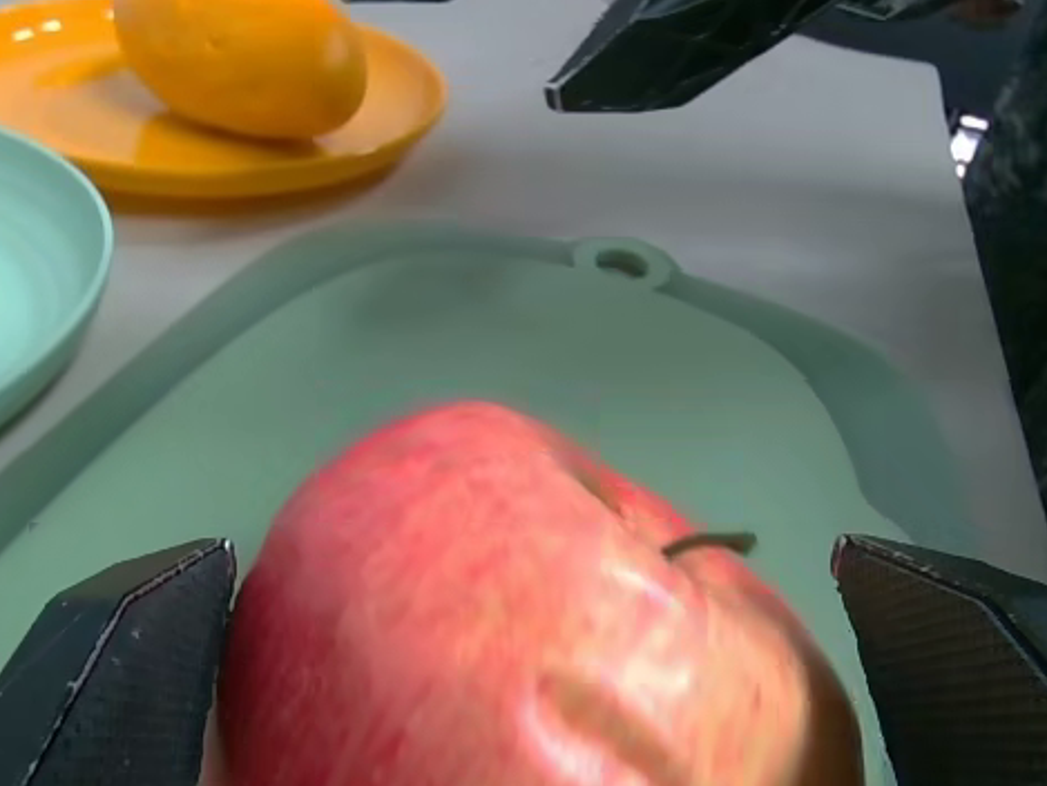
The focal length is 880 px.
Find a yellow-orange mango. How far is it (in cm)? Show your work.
Pixel: (242, 41)
Edges: (117, 36), (366, 59)
Apparent size = sqrt((366 - 117)^2 + (59 - 36)^2) = 250 px
True size: about 9.0 cm
Depth = focal length * true size / apparent size = 880 * 9.0 / 250 = 31.7 cm
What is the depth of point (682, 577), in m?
0.09
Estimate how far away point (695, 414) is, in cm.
23.6
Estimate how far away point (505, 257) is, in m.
0.29
